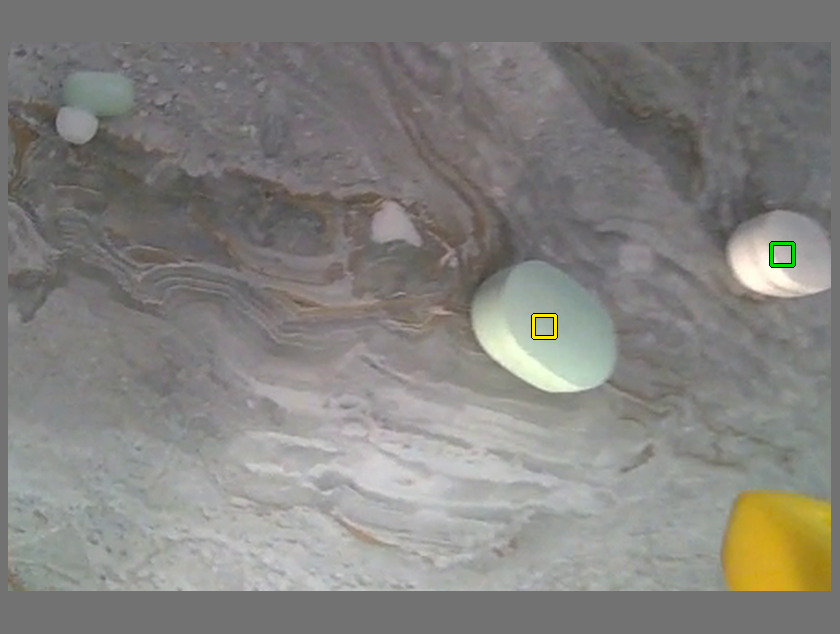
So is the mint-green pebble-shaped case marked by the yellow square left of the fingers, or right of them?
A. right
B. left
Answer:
A.
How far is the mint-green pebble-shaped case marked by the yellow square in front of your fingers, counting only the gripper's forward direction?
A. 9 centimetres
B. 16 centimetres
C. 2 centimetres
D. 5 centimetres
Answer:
B.
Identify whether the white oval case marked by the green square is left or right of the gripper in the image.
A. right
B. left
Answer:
A.
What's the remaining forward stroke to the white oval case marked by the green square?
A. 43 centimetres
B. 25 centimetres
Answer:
B.
